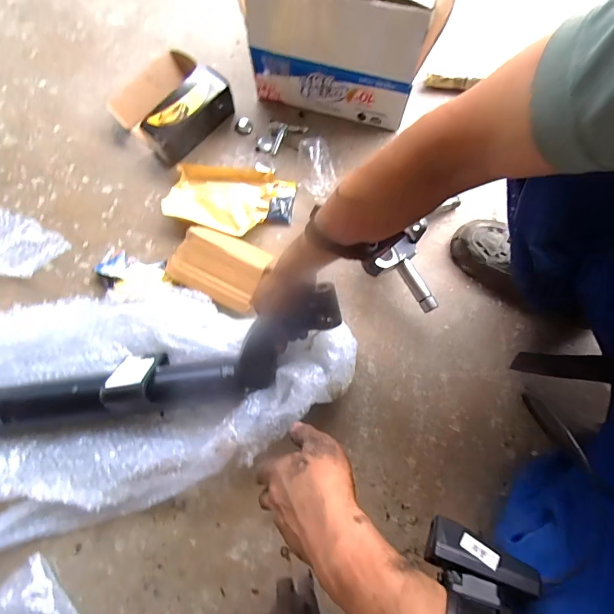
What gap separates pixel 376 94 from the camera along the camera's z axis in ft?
2.174

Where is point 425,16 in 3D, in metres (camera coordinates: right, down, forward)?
(0.170, -0.416, 0.531)

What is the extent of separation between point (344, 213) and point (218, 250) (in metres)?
0.318

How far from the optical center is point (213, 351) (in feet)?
1.924

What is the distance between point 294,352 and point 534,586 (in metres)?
0.386

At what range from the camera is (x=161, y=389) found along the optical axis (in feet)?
1.825

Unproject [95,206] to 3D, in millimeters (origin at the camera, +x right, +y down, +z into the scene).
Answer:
(-399, -189, 698)

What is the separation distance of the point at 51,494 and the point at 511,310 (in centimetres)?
76.5

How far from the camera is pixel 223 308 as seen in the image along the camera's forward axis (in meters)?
0.617

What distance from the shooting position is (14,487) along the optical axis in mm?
534

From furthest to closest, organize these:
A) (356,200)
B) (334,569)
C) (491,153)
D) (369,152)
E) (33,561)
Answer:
(369,152), (33,561), (356,200), (491,153), (334,569)

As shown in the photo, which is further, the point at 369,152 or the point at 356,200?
the point at 369,152

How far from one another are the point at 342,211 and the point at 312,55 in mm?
409

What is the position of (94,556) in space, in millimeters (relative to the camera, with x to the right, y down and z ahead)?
(-315, 370, 549)

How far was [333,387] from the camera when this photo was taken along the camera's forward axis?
0.522 meters

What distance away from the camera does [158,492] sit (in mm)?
537

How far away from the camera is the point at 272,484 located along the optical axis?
12.70 inches

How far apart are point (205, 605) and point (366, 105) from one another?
0.859 metres

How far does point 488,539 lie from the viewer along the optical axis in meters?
0.536

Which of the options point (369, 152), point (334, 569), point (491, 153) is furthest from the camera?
point (369, 152)

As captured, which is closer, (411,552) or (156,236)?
(411,552)

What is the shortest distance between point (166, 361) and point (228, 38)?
2.309 feet
